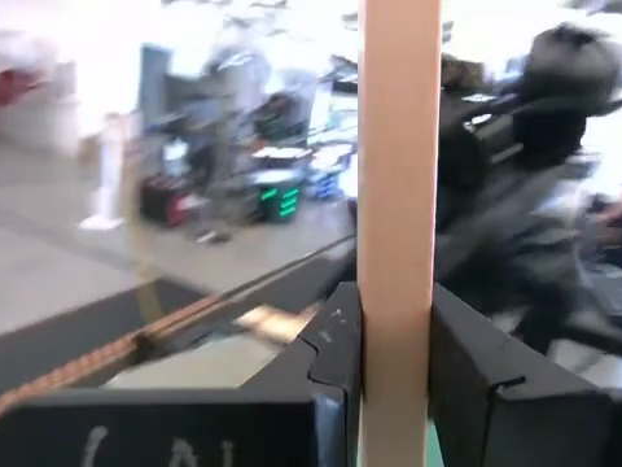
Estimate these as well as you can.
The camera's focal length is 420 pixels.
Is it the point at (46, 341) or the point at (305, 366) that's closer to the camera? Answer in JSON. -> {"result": "point at (305, 366)"}
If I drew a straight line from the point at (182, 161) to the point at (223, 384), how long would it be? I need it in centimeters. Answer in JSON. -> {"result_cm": 404.0}
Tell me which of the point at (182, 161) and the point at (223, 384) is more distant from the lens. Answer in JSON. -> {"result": "point at (182, 161)"}
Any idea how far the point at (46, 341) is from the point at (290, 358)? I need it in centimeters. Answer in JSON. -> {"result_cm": 239.3}
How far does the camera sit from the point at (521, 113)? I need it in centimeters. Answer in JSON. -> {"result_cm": 24.9}
